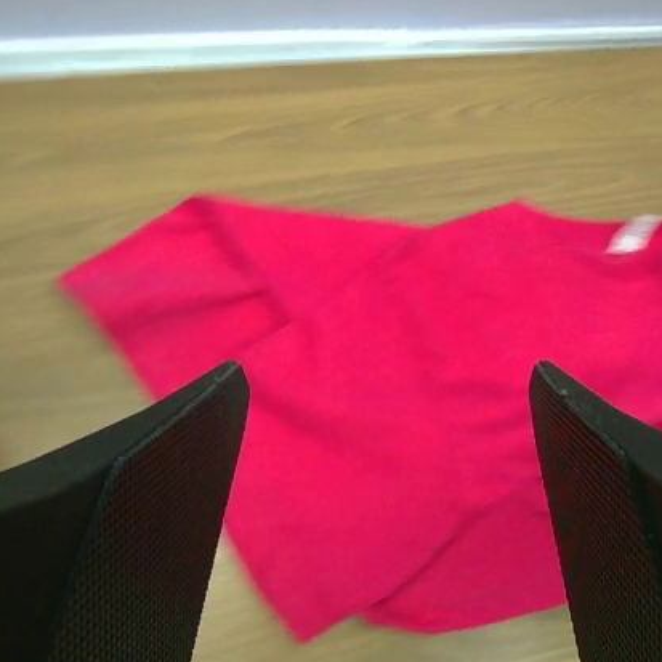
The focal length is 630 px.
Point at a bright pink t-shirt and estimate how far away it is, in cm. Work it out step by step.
Position in the image: (387, 502)
Edge pixels: (454, 221), (478, 624)
Apparent size = sqrt((478 - 454)**2 + (624 - 221)**2) = 404 px
Real size ~ 28.2 cm
Distance from the camera = focal length * real size / apparent size = 630 * 28.2 / 404 = 44.0 cm
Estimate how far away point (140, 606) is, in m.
0.093
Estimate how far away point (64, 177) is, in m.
0.459
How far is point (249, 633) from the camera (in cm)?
37.7
